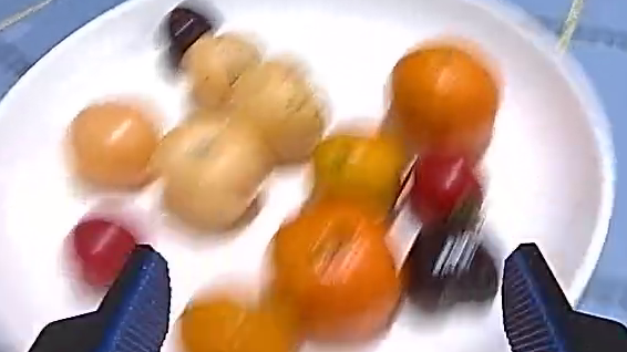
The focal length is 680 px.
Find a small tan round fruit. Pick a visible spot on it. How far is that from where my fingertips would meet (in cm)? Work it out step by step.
Where the fingertips would meet: at (344, 274), depth ≈ 12.9 cm
Small tan round fruit: at (214, 62), depth ≈ 29.6 cm
Forward = object depth − fingertip depth = 29.6 − 12.9 = 16.7 cm
Right of the fingertips ≈ -5.6 cm
Down from the fingertips ≈ -4.7 cm
Total distance = √(forward² + right² + down²) = √(16.7² + (-5.6)² + (-4.7)²) = 18.2 cm
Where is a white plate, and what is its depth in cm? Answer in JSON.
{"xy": [349, 17], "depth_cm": 34.6}
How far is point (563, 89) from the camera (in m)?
0.27
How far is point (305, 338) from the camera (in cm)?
21.7
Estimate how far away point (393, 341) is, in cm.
21.9
